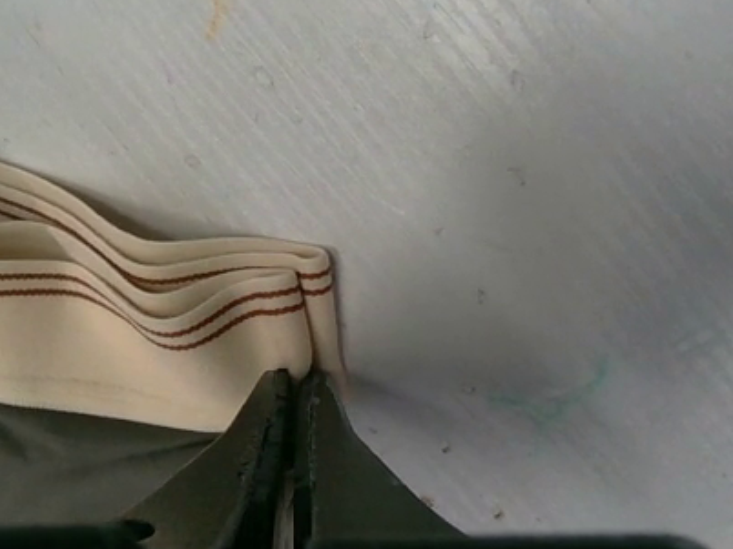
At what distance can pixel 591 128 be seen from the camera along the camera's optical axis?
0.371 ft

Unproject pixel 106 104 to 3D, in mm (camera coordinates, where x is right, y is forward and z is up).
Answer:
(-54, 146, 35)

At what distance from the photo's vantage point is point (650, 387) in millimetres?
126

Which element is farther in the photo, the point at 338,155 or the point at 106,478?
the point at 106,478

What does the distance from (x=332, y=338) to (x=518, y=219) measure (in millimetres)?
46

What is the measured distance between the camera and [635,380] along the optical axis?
0.126m

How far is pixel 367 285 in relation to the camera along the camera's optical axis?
0.458 ft

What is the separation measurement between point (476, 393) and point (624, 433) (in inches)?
1.09

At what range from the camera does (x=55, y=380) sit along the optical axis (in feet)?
0.527

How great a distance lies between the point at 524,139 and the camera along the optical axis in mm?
118

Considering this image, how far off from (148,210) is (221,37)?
0.042m

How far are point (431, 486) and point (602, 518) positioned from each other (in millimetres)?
35

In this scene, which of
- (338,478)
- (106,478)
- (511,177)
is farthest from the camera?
(106,478)

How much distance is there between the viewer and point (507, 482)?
0.145m

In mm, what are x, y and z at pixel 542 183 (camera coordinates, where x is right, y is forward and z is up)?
(29, 119, 15)

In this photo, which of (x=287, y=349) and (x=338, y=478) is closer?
(x=338, y=478)

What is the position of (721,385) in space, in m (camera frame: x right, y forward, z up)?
(0.060, 0.121, -0.019)

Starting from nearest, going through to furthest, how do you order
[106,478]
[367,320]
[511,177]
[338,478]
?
[338,478] < [511,177] < [367,320] < [106,478]

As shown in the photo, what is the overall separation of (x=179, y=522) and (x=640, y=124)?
8.7cm

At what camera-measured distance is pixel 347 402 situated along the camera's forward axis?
0.152m

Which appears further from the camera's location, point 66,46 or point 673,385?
point 66,46

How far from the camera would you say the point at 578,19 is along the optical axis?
108 millimetres

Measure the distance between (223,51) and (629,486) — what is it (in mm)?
112
